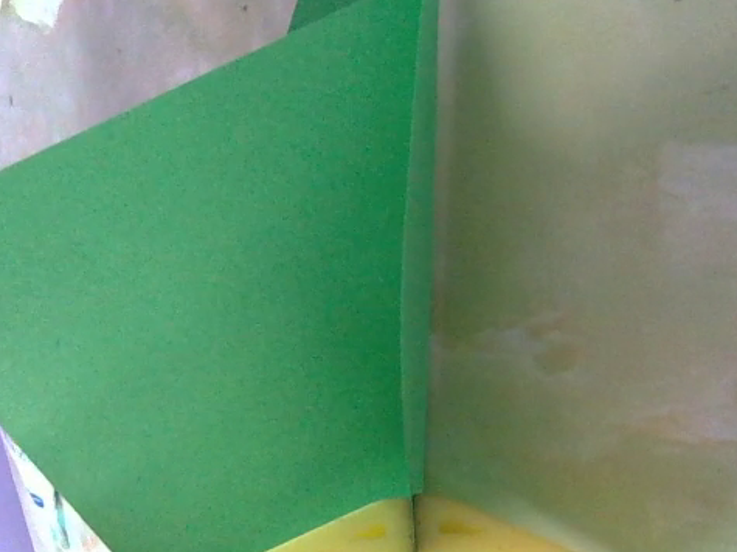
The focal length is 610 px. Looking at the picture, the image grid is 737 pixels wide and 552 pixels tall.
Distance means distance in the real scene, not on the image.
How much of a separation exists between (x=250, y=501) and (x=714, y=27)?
10.1cm

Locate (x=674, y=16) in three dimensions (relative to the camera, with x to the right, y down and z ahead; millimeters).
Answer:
(35, -30, 68)

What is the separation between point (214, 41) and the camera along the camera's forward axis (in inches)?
5.55

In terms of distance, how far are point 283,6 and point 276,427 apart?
8.0 cm

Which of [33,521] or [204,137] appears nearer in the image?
[204,137]

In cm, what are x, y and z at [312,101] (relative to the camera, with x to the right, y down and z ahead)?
(-0.9, -2.7, 9.5)

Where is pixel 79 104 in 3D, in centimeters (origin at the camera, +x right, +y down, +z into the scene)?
(-10.0, -5.9, 21.4)

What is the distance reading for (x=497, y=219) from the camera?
0.303ft

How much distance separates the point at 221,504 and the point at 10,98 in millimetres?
248

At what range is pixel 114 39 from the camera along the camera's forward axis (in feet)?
0.597

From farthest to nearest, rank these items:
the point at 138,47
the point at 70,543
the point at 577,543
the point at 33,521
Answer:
the point at 33,521 → the point at 70,543 → the point at 138,47 → the point at 577,543

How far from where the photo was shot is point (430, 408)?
0.369 ft

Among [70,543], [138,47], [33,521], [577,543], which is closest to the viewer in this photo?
[577,543]

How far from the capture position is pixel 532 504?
3.89 inches

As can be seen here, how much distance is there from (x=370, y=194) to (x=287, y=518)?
61 millimetres

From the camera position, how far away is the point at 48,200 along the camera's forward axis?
0.313 feet

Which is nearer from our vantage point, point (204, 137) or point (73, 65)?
point (204, 137)

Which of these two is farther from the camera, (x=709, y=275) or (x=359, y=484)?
(x=359, y=484)

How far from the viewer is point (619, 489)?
0.086 metres

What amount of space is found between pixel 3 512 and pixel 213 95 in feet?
2.154

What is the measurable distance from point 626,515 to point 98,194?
3.68 inches

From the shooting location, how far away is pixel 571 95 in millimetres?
79

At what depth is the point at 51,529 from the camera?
1.441 feet
